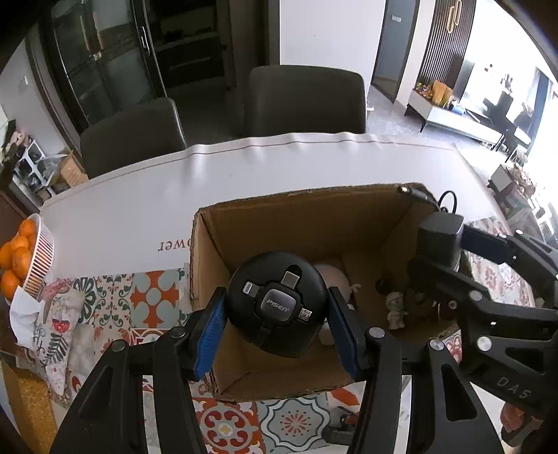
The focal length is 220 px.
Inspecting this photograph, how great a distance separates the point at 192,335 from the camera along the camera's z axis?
76 mm

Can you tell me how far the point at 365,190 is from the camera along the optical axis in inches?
7.25

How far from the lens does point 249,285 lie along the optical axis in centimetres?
10.2

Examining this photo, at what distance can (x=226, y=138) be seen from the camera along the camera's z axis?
158.4 centimetres

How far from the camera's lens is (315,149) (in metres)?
0.44

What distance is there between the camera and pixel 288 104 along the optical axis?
1.793ft

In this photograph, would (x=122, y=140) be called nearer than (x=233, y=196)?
No

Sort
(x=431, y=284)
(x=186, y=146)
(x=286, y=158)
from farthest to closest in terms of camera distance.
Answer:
(x=186, y=146) > (x=286, y=158) > (x=431, y=284)

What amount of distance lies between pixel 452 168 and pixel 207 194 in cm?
64.7

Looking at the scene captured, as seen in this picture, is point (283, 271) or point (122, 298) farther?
point (122, 298)

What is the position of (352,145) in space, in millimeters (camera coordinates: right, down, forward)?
(177, -215, 449)

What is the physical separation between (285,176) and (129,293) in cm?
34.9

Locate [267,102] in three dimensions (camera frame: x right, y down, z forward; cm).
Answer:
(-2.7, -39.5, 54.0)

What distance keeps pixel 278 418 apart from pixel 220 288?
0.742ft

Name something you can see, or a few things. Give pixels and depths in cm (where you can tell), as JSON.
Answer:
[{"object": "open cardboard box", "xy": [300, 209], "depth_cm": 19.2}, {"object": "small white figurine", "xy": [396, 308], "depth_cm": 24.4}, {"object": "white sheet", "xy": [174, 196], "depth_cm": 37.8}, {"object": "round black Pisen cable reel", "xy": [277, 304]}]

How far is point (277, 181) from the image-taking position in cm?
39.1

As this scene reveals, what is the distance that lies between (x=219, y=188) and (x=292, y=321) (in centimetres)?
33.5

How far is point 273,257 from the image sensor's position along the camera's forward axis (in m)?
0.11
